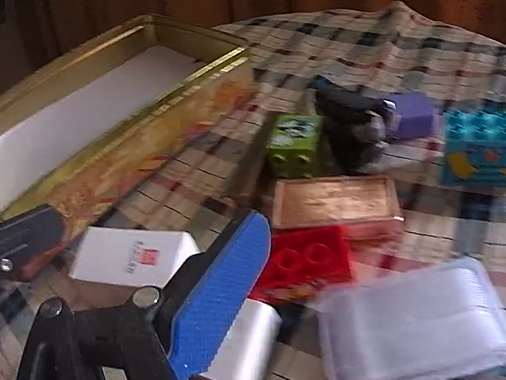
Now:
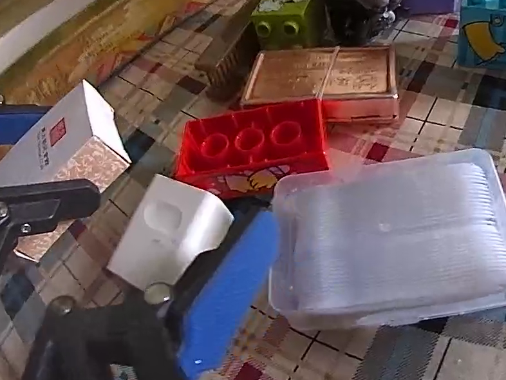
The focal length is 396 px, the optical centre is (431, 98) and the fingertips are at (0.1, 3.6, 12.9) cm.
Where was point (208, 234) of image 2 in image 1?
[266, 334]
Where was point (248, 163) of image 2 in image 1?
[290, 279]
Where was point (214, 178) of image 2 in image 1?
[262, 290]
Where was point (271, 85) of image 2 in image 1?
[295, 212]
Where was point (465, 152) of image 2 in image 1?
[460, 261]
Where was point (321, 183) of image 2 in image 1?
[352, 291]
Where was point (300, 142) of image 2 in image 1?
[330, 260]
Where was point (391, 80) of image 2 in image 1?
[393, 205]
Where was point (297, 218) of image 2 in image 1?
[337, 317]
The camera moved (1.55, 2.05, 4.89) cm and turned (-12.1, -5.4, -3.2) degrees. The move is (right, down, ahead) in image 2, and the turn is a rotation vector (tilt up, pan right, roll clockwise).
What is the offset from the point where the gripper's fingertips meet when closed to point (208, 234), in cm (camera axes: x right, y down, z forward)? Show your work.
Same point in image 1: (266, 334)
Lens distortion: large, but it mostly cancels out here
Corrected for the turn = (266, 334) rotated by (12.1, 5.4, 3.2) degrees = (312, 219)
Parallax in x = 312 - 208 = 104 px
Pixels from centre = 312 - 431 = -119 px
Depth = (focal length * move right - pixels from centre * move ahead) / parallax = (396 * 1.55 - (-119) * 4.89) / 104 = (613.8 - (-581.91)) / 104 = 1195.71 / 104 = 11.5 cm
Right of the camera: about -7.7 cm
Down from the camera: about 4.7 cm
Offset = (right, down, depth) - fingertips = (-7.7, 4.7, 11.5) - (0.1, 3.6, 12.9) = (-7.8, 1.1, -1.4) cm
Between the fingers? no
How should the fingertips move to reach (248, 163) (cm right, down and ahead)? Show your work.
Same point in image 1: (290, 279)
Lens distortion: large, but it mostly cancels out here
Corrected for the turn = (290, 279) rotated by (12.1, 5.4, 3.2) degrees = (332, 176)
Parallax in x = 332 - 248 = 84 px
Pixels from centre = 332 - 431 = -99 px
Depth = (focal length * move right - pixels from centre * move ahead) / parallax = (396 * 1.55 - (-99) * 4.89) / 84 = (613.8 - (-484.11)) / 84 = 1097.91 / 84 = 13.1 cm
Right of the camera: about -6.6 cm
Down from the camera: about 2.4 cm
Offset = (right, down, depth) - fingertips = (-6.6, 2.4, 13.1) - (0.1, 3.6, 12.9) = (-6.7, -1.2, 0.2) cm
Between the fingers? no
